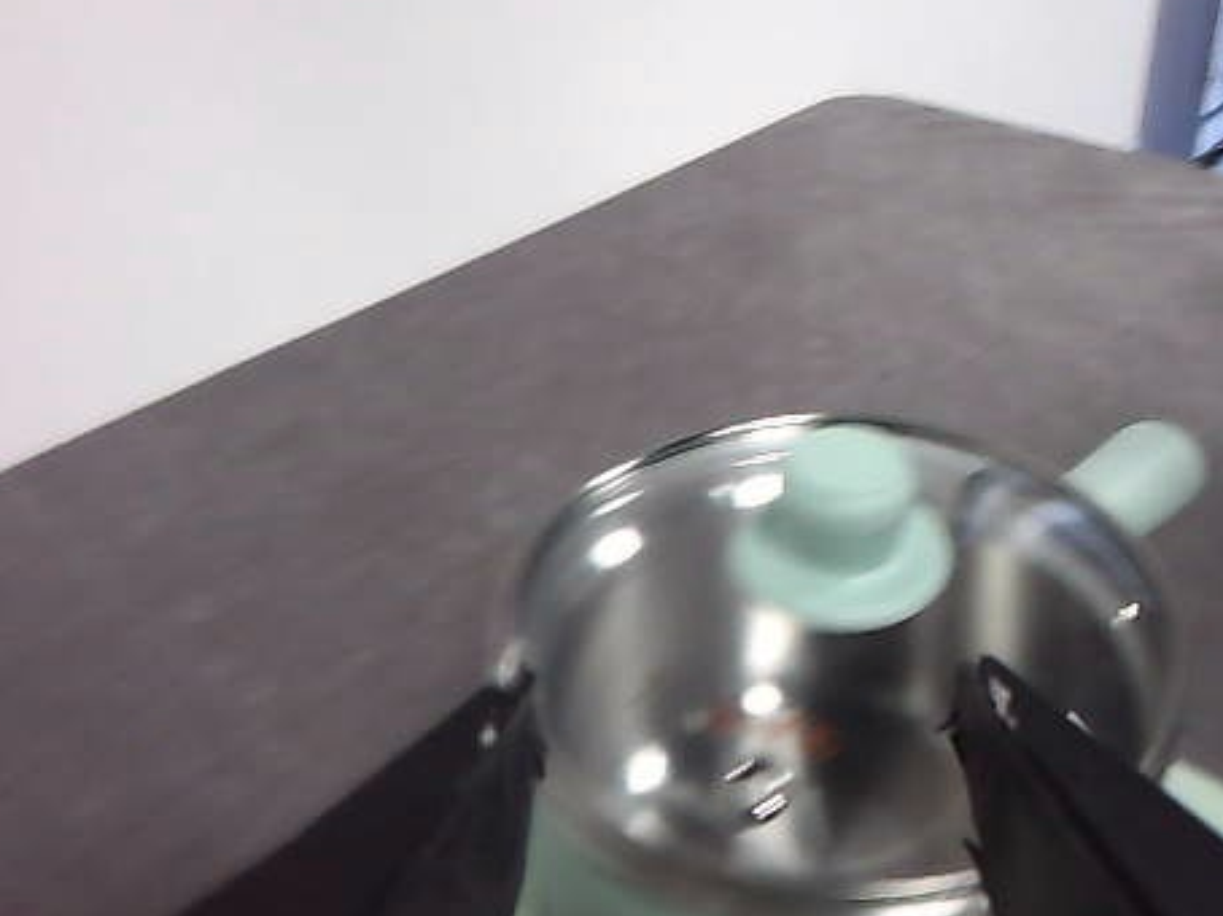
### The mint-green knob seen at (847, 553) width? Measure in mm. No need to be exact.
42 mm

